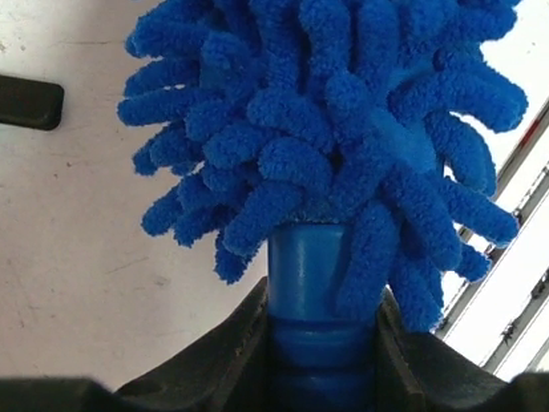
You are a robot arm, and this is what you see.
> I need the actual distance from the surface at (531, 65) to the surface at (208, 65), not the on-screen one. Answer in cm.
The distance is about 17.4 centimeters.
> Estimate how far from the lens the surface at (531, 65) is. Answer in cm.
It's 22.9 centimeters away.
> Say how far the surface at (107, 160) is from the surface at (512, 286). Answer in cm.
It comes to 19.8 centimeters.
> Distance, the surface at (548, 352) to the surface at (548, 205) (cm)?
It's about 7.1 centimeters.
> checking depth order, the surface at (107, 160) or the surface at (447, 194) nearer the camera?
The surface at (447, 194), by the look of it.
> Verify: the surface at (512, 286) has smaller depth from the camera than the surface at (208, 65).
no
